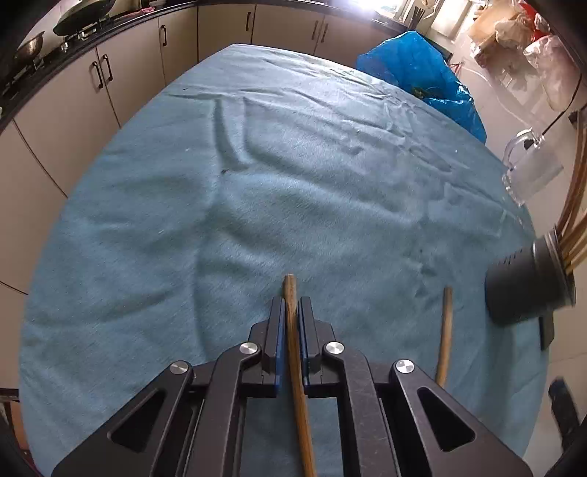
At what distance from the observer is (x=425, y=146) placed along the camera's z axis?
0.239m

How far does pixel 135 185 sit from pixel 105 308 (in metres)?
0.094

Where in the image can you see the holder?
(528, 286)

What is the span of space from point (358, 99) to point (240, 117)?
0.563 ft

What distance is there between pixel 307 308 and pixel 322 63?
0.391 metres

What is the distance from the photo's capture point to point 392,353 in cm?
12.9

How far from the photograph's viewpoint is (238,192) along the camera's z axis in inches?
6.06

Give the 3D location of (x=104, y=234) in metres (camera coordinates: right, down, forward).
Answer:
(-0.133, -0.008, 0.119)

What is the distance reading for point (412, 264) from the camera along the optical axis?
15.9cm

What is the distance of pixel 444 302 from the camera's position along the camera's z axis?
15.2 cm

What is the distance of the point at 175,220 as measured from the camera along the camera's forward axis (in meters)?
0.136

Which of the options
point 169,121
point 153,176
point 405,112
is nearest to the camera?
point 153,176

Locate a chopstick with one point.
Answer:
(293,330)

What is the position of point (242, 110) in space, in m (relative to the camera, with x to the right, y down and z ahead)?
(-0.049, -0.136, 0.195)

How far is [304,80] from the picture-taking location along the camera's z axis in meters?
0.247

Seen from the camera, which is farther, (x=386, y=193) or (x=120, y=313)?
(x=386, y=193)

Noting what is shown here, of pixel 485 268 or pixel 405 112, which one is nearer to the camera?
pixel 485 268

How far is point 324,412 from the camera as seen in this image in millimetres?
106

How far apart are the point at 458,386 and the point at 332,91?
14.13 inches
